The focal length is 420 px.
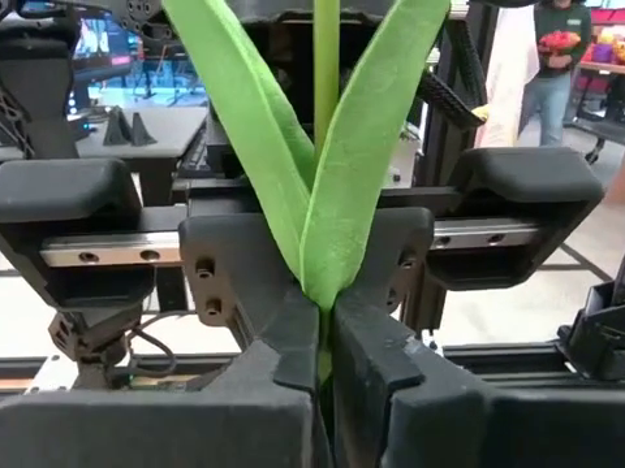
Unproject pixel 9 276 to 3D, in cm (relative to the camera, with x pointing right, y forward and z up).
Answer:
(-168.2, 220.5, -23.5)

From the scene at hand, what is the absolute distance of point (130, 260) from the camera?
0.450ft

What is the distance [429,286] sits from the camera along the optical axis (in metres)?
0.44

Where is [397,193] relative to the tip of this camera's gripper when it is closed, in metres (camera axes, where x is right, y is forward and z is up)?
(0.026, 0.032, 0.034)

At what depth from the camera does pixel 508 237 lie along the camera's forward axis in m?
0.15

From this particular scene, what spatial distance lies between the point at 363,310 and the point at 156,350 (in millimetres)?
510

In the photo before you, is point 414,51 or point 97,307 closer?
point 414,51

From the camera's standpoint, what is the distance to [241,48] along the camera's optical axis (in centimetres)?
8.5

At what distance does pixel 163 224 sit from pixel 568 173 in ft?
0.42

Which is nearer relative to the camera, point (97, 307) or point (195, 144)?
point (97, 307)

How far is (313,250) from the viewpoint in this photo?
9.4cm

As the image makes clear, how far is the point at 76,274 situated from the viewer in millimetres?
153

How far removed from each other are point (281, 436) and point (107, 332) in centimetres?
47.2

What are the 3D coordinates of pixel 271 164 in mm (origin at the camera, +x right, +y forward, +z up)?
(-9, 93, 15)

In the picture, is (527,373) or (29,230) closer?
(29,230)

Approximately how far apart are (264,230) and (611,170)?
4.69 m

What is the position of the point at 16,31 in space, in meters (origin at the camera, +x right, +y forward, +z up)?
(-0.255, 0.343, 0.175)

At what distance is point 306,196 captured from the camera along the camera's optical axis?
9.5 cm

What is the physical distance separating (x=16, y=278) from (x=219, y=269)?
262.1 centimetres

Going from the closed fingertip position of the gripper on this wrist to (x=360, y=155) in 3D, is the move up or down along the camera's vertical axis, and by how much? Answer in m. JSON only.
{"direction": "up", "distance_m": 0.037}

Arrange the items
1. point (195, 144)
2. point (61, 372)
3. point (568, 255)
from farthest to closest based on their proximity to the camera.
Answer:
point (568, 255) > point (195, 144) > point (61, 372)

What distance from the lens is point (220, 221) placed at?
4.50 inches

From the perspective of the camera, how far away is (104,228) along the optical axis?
0.14 meters

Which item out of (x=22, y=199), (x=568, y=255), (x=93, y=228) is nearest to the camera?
(x=22, y=199)

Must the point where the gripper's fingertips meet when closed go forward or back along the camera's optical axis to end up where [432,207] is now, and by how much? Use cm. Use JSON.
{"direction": "forward", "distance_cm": 4.0}

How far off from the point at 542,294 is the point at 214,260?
2.50 m

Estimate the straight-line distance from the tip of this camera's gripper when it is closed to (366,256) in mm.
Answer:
23
